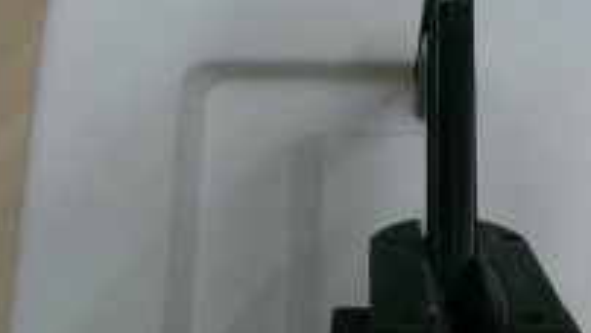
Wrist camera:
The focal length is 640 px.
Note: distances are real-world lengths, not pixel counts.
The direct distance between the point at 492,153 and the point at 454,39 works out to 1.7 inches.
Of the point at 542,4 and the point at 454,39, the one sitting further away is the point at 542,4.
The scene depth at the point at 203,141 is 5.5 inches.
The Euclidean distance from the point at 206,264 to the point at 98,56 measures 2.0 inches.
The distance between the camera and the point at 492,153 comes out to 5.2 inches.
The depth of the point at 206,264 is 5.1 inches.
